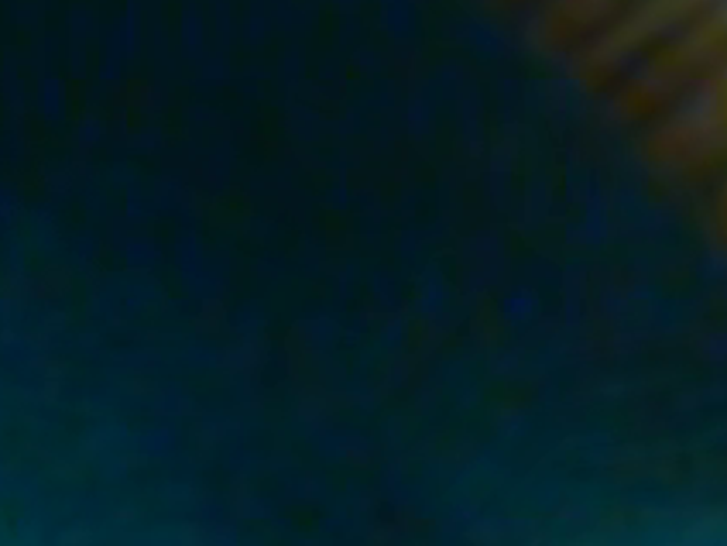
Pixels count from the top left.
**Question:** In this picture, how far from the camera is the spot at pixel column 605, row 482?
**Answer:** ~8.9 centimetres.

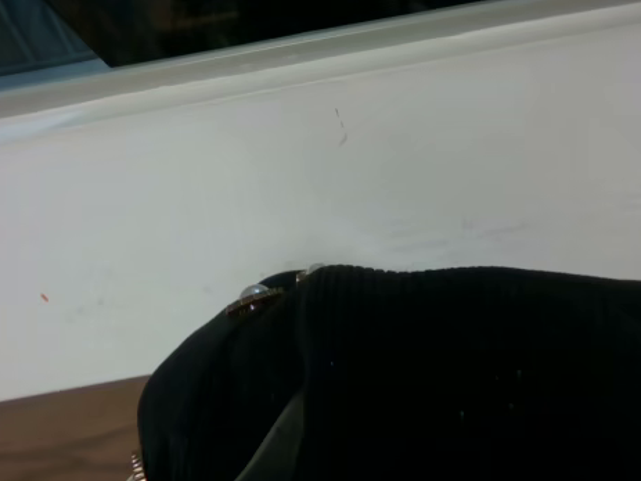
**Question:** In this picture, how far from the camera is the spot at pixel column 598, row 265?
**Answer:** ~55.5 centimetres.

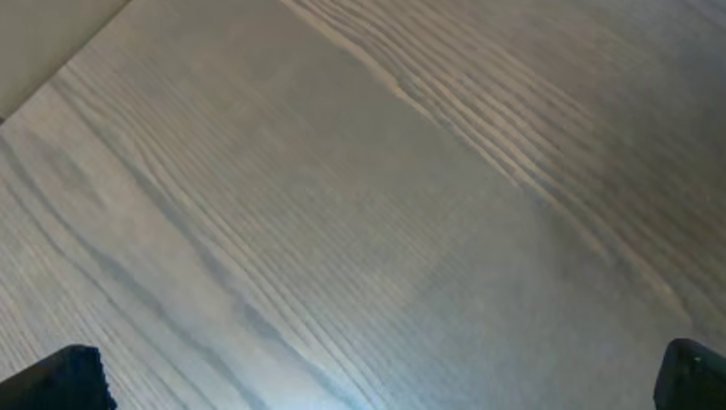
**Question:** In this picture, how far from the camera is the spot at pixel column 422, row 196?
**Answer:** ~42.5 centimetres.

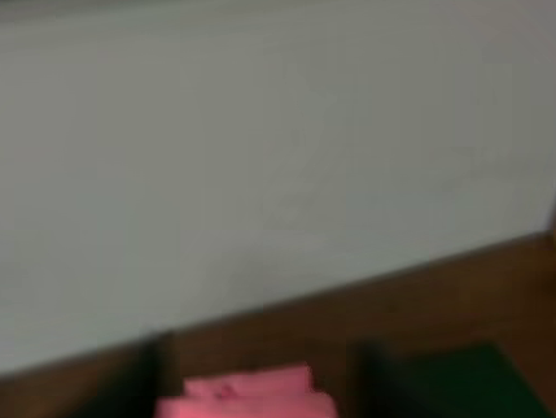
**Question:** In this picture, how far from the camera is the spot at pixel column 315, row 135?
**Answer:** ~43.7 centimetres.

